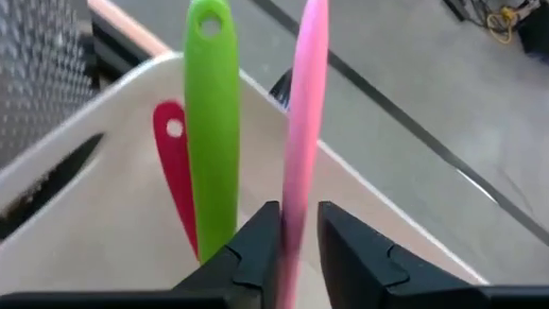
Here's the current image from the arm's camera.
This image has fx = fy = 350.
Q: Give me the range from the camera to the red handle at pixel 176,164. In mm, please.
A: 124 millimeters
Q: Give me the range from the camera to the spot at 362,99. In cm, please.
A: 153.0 centimeters
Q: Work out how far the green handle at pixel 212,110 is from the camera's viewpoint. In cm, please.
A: 10.6 centimeters
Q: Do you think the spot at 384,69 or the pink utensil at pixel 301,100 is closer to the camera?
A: the pink utensil at pixel 301,100
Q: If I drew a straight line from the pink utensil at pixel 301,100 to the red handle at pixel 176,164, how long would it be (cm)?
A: 5.5 centimeters
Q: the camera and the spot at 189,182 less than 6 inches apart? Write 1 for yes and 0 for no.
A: 1
